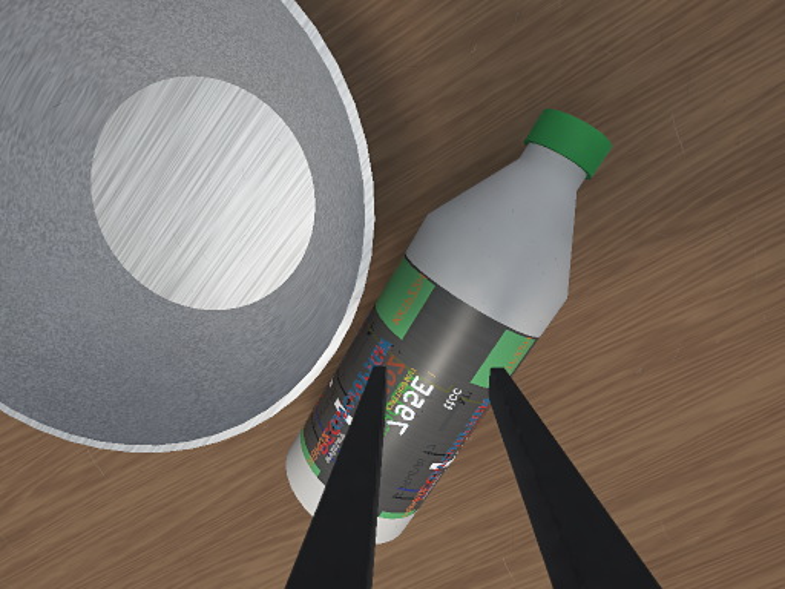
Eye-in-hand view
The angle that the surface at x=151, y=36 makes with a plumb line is 31 deg.
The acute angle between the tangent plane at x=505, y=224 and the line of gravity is 56 deg.
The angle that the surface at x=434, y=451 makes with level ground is 29 deg.
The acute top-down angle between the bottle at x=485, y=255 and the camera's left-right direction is 60 deg.
